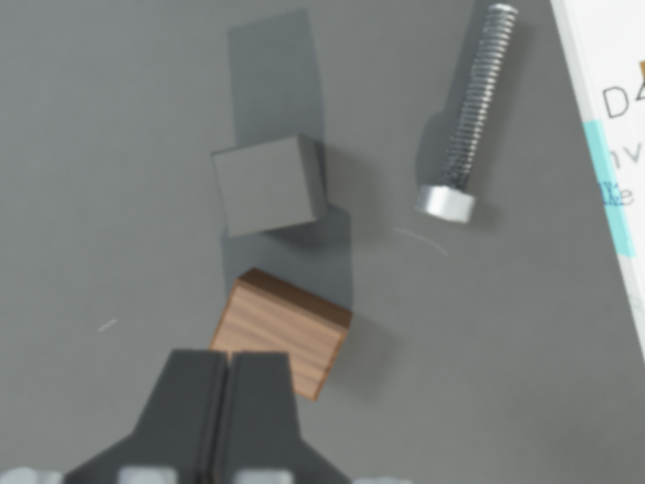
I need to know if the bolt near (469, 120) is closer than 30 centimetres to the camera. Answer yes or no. yes
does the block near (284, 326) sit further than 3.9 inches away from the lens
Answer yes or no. yes
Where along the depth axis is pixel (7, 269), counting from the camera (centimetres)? ~18.5 centimetres
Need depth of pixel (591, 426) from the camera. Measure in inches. ~6.6 inches
